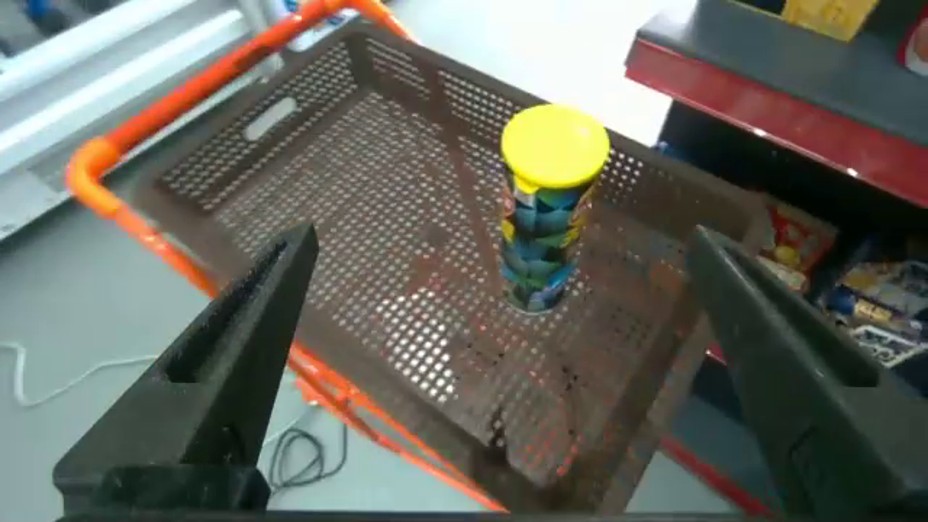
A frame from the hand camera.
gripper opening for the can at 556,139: 6.4cm
